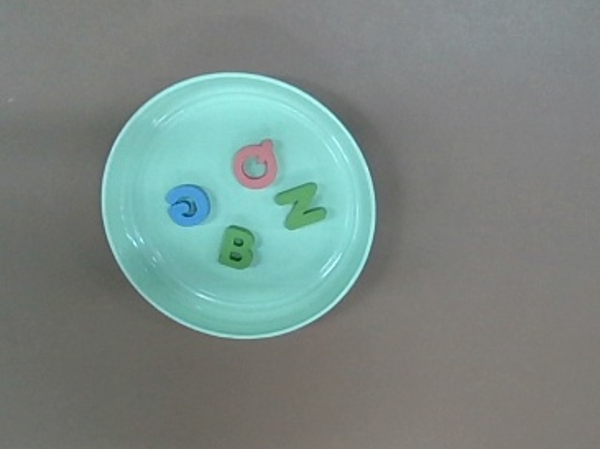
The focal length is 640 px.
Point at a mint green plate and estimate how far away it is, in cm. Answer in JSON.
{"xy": [257, 280], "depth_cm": 50.1}
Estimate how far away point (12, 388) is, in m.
0.53
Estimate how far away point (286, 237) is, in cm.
49.1
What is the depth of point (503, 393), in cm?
53.8
